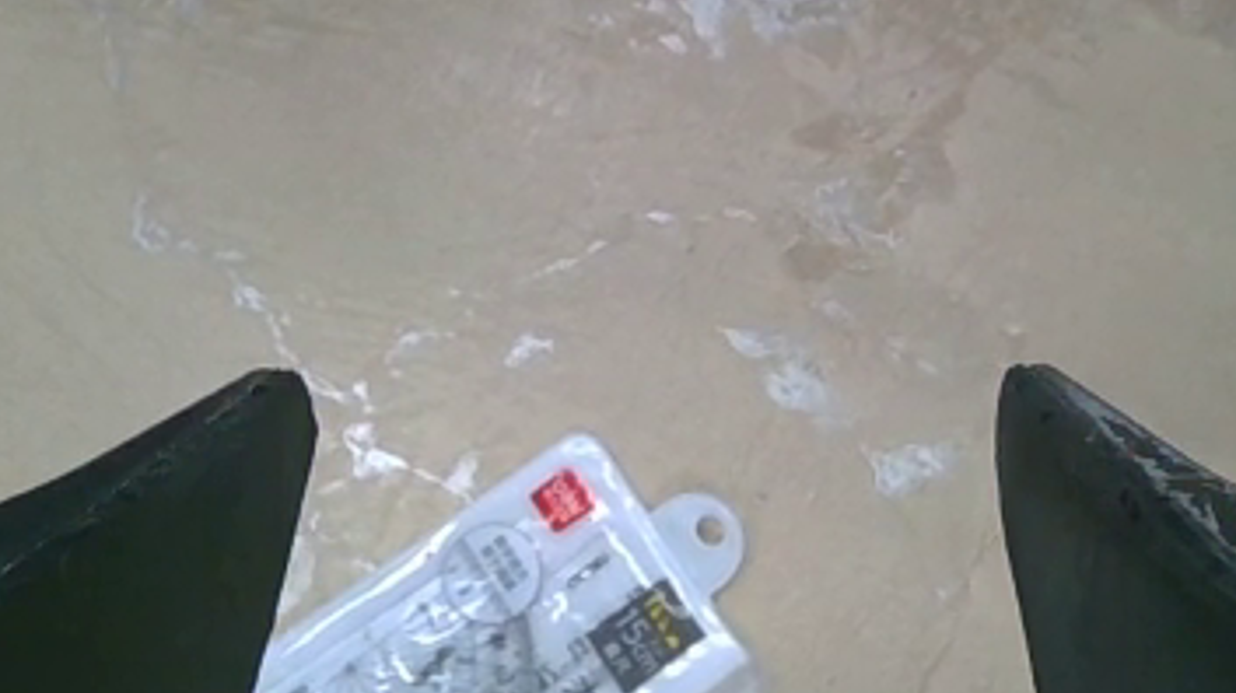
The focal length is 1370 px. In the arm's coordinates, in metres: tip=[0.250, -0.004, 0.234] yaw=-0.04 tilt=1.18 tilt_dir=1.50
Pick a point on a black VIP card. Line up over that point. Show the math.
Black VIP card: at (642, 638)
Where the gripper would land: (613, 550)
Error right in the picture ≈ 0.008 m
Error up in the picture ≈ -0.022 m
Picture right, in the arm's axes = (cos(yaw), sin(yaw)) = (cos(-0.04), sin(-0.04)) = (0.999, -0.040)
Picture up, in the arm's axes = (-sin(yaw), cos(yaw)) = (0.040, 0.999)
Move = error right × picture right + error up × picture up = 0.008 × (0.999, -0.040) + (-0.022) × (0.040, 0.999) = (0.007, -0.022) m
Target = tip + move = (0.250, -0.004) + (0.007, -0.022) = (0.257, -0.026) m
Length of the move = √(0.007² + (-0.022)²) = 0.023 m
Already lined up (within 0.02 m)? 0.023 ≥ 0.02, so no
